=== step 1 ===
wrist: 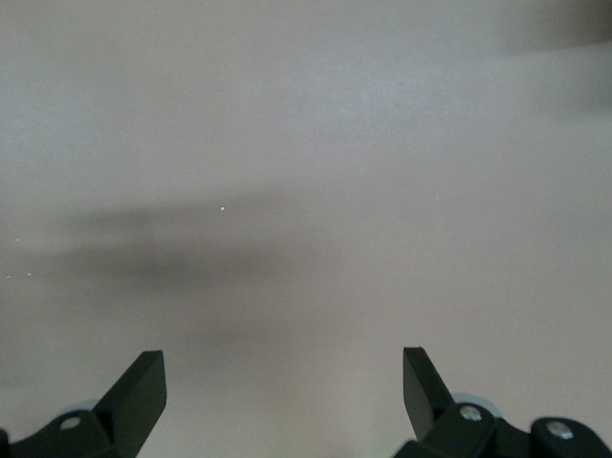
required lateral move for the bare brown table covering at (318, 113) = Right.
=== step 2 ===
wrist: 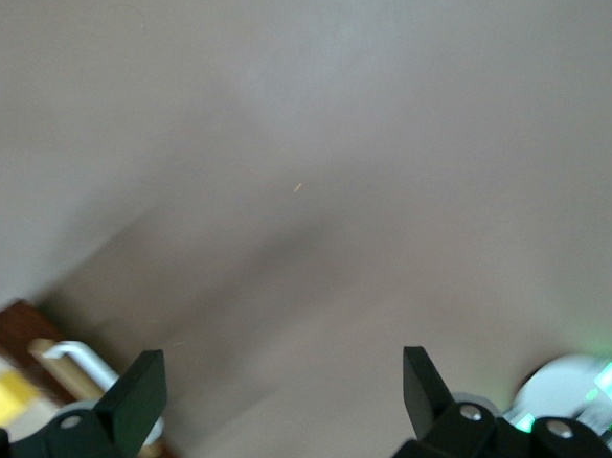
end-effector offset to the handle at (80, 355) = Left: 268 millimetres, down: 157 millimetres and forward: 311 millimetres.
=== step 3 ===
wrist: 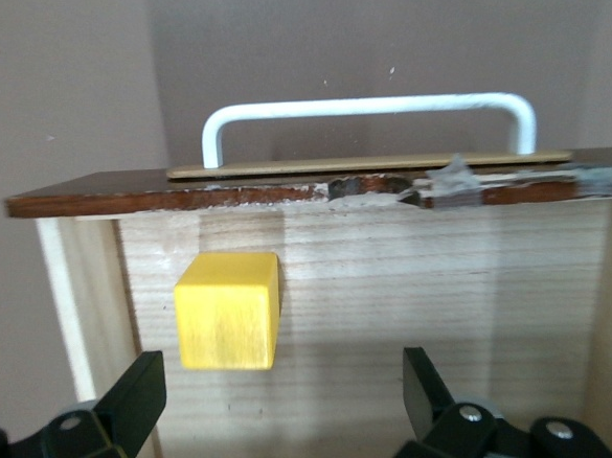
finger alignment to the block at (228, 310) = Left: 28 millimetres and up: 8 millimetres.
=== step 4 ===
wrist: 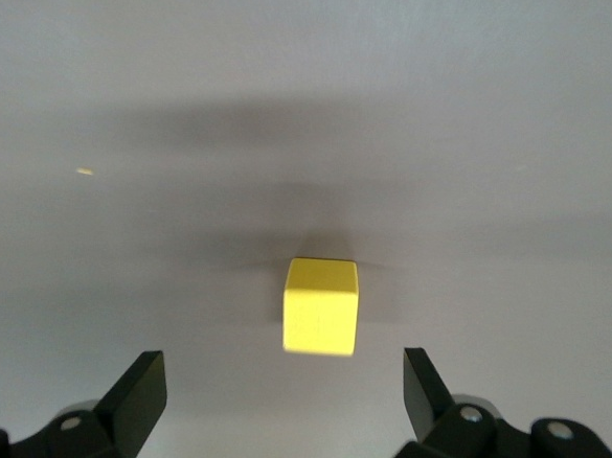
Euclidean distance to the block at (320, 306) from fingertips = 101 millimetres.
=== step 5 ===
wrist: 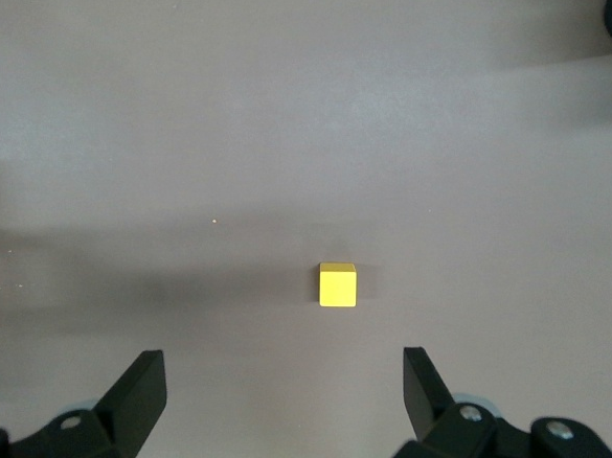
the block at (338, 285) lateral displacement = Right: 50 millimetres.
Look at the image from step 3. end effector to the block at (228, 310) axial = 28 millimetres.
